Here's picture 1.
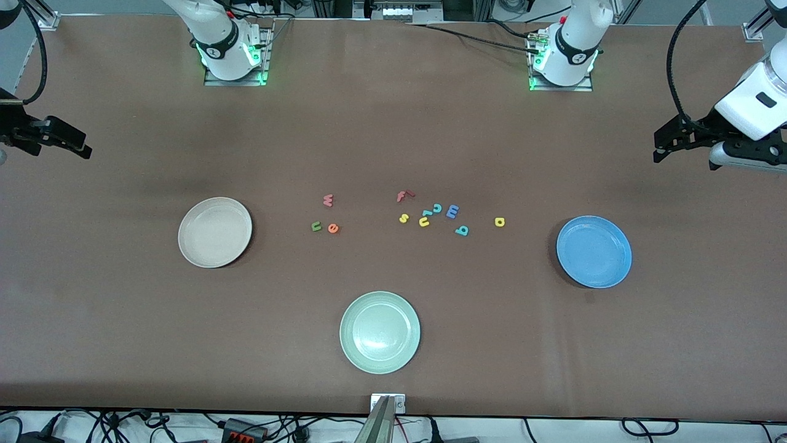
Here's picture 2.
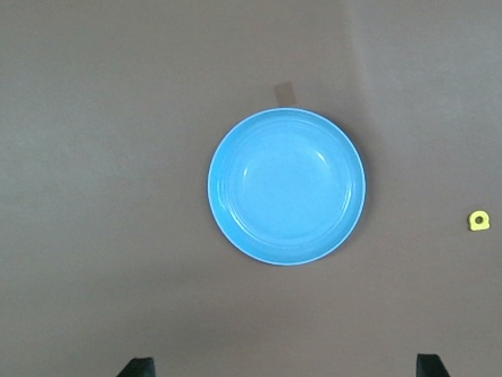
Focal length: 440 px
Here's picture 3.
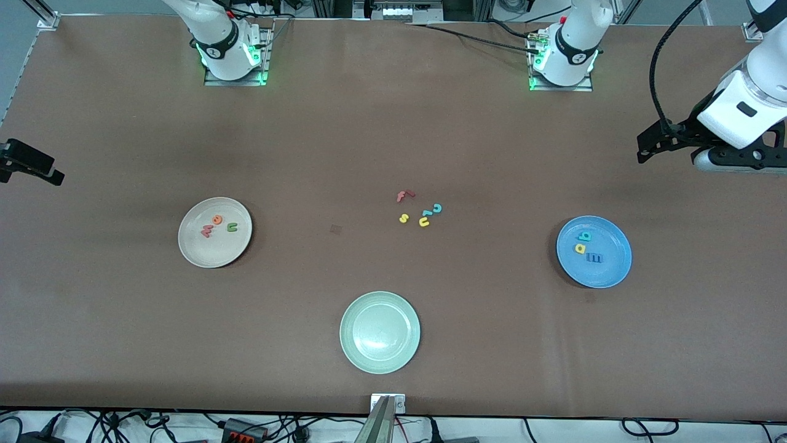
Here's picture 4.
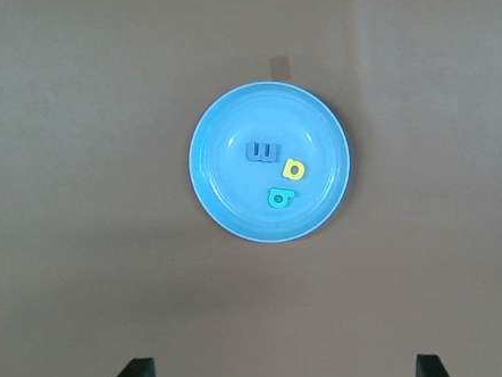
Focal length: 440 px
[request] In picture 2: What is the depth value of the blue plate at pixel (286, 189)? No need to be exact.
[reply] 570 millimeters.
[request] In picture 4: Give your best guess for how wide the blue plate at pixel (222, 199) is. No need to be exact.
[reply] 199 millimeters.
